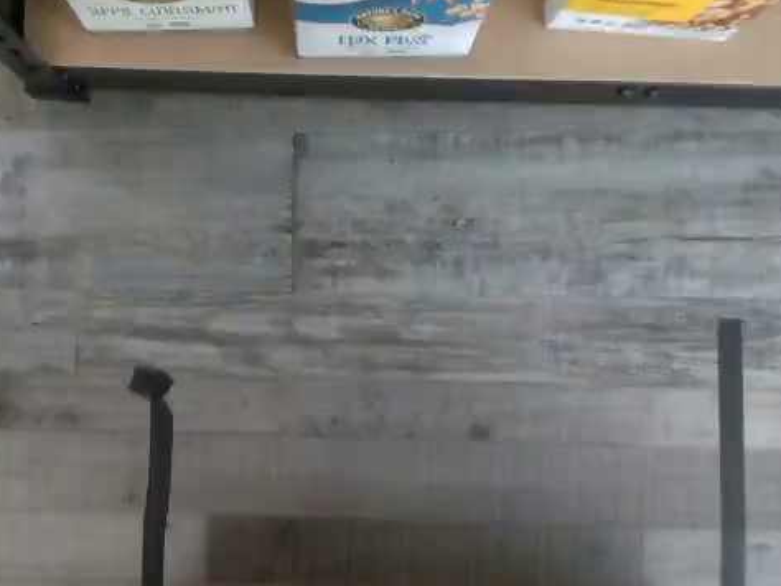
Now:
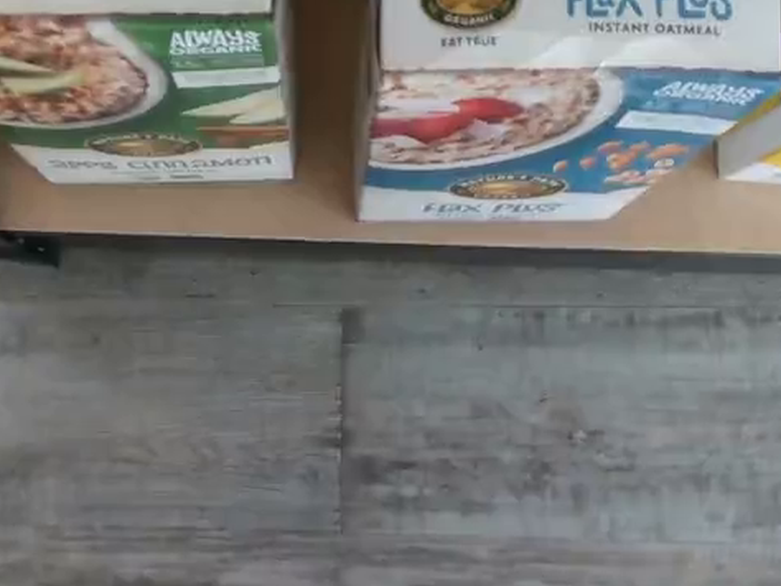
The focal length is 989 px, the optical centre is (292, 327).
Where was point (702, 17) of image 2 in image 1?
out of view
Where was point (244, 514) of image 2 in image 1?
[224, 280]
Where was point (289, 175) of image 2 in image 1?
[250, 24]
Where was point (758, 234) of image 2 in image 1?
[572, 66]
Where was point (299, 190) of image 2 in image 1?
[258, 36]
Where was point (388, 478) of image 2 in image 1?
[325, 254]
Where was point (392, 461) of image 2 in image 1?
[329, 242]
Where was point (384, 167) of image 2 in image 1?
[305, 1]
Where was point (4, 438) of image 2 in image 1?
[52, 228]
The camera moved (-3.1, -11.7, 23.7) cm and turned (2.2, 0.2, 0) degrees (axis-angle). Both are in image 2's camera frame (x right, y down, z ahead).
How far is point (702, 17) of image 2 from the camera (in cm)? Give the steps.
Match in image 1: out of view, so can't triangulate
Depth ≈ 30.4 cm
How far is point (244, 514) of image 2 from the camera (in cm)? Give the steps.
Match in image 1: (224, 280)
Lens distortion: small
With the camera's turn undone = (224, 280) rotated by (-2.2, -0.2, 0) degrees = (221, 318)
Shift in y = 318 - 514 = -196 px
Pixels from centre = 318 - 327 = -9 px
Depth = (focal length · move down - pixels from centre · move ahead) / shift = (989 · (-11.7) - (-9) · 23.7) / (-196) = (-11571.3 - (-213.3)) / (-196) = -11358 / (-196) = 57.9 cm
